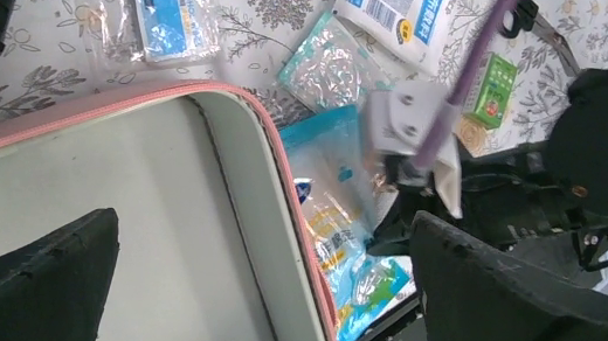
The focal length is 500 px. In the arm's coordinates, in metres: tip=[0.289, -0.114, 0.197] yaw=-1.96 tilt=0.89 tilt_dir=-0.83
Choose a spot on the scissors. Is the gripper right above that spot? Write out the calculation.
Scissors: pixel (527, 19)
Where the gripper would land: (125, 163)
Offset right in the picture: about 0.373 m
Offset up in the picture: about 0.118 m
Picture right, in the arm's axes = (cos(yaw), sin(yaw)) = (cos(-1.96), sin(-1.96)) = (-0.379, -0.925)
Picture up, in the arm's axes = (-sin(yaw), cos(yaw)) = (0.925, -0.379)
Move = offset right * picture right + offset up * picture up = 0.373 * (-0.379, -0.925) + 0.118 * (0.925, -0.379) = (-0.032, -0.390) m
Goal = tip + move = (0.289, -0.114) + (-0.032, -0.390) = (0.257, -0.504) m
Length of the move = sqrt((-0.032)^2 + (-0.390)^2) = 0.391 m
Lined up (within 0.02 m)? 0.391 >= 0.02, so no
